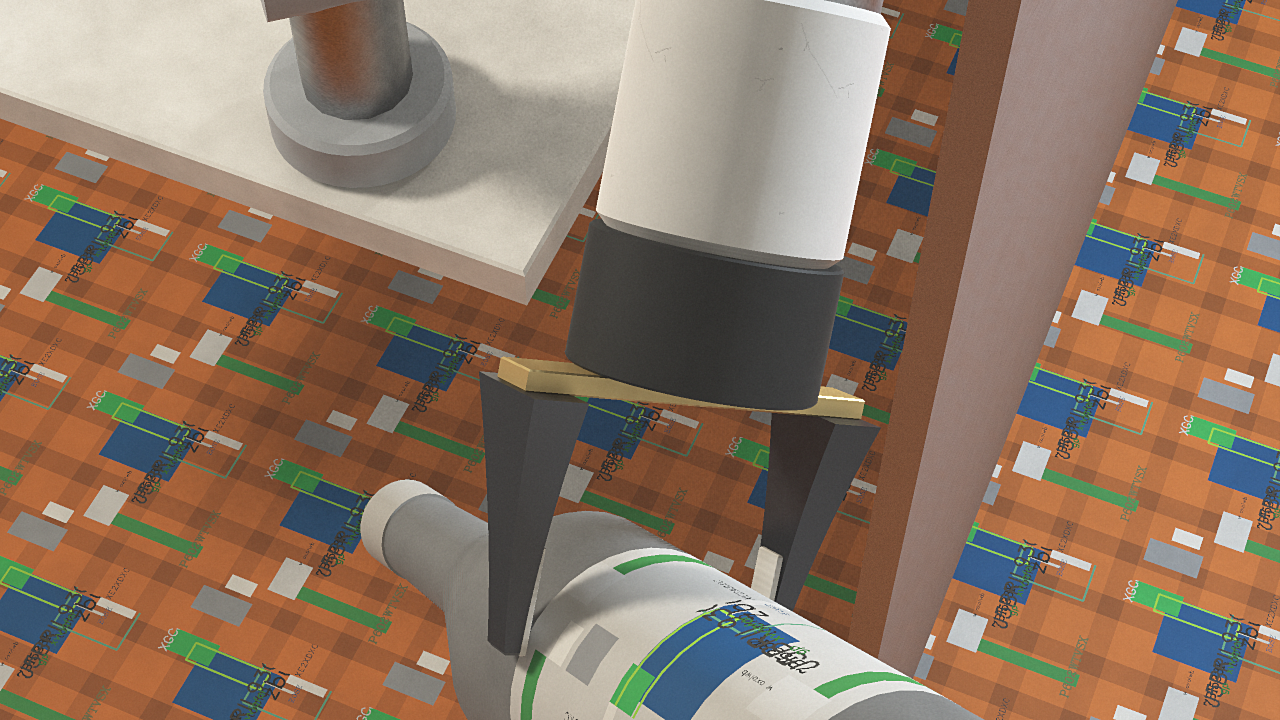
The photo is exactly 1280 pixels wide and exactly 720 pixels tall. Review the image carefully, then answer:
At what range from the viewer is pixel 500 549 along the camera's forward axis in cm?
54.5

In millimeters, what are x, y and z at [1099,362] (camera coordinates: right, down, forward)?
(421, 2, 1910)

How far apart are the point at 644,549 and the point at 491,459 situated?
0.053 m

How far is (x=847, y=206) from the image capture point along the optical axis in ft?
1.786

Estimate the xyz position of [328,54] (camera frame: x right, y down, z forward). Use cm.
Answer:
(-16.1, -15.8, 107.8)

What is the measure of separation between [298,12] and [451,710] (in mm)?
819

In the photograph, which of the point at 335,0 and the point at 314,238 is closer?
the point at 335,0

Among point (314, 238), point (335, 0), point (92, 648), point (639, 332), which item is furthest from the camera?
point (314, 238)

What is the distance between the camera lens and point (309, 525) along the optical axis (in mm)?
1811

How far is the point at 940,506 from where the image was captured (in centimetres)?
133.2

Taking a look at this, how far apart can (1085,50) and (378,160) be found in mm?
406

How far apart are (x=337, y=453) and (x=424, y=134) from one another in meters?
0.774

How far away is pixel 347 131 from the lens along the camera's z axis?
111.4 cm

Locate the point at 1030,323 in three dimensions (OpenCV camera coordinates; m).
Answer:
(0.300, -0.028, 1.601)

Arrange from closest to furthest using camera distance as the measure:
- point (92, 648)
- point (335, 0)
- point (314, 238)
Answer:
point (335, 0), point (92, 648), point (314, 238)

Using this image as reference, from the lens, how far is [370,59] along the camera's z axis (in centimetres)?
108.5

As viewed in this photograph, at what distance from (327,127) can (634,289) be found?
0.615 meters

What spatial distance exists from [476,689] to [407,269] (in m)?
1.414

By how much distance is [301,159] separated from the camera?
3.695 ft

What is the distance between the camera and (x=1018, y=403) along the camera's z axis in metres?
1.852

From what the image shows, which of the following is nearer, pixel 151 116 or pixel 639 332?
pixel 639 332

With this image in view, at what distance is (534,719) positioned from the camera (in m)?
0.546
